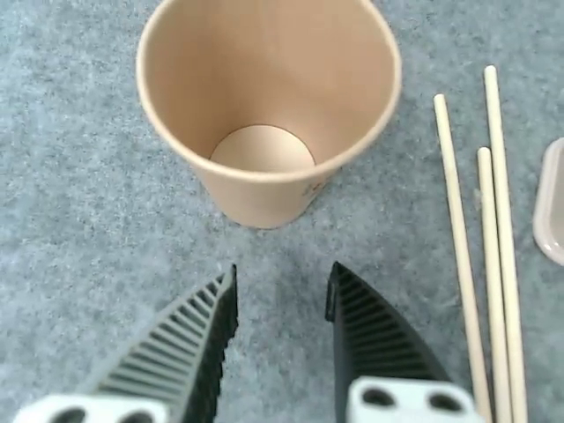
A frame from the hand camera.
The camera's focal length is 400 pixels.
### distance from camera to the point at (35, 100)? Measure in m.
about 0.200 m

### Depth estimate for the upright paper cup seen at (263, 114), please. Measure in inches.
about 7.5 in

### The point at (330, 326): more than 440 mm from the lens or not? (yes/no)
no

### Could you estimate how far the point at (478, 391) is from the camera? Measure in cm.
about 17.5 cm

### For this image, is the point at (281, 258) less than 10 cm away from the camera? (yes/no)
no

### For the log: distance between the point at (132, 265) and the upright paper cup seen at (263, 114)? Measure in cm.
about 9.3 cm

